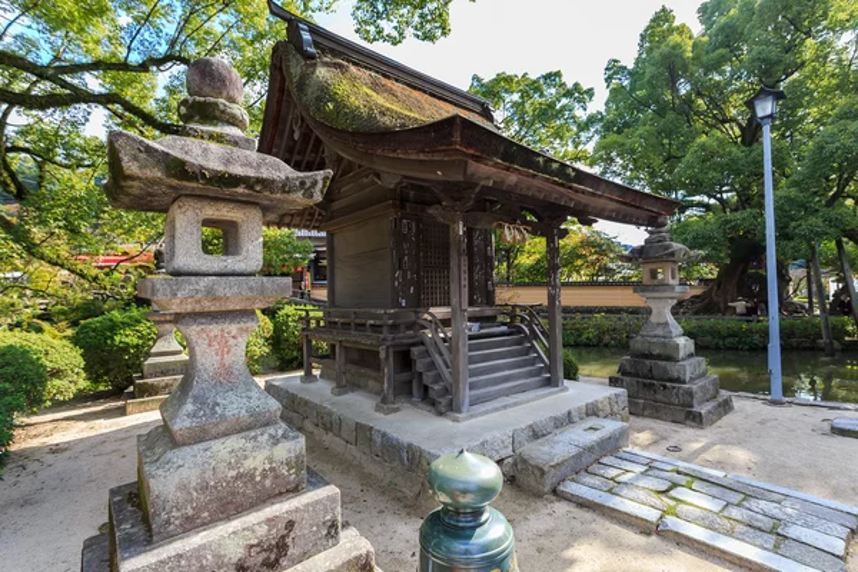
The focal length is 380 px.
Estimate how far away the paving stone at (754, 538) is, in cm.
309.4
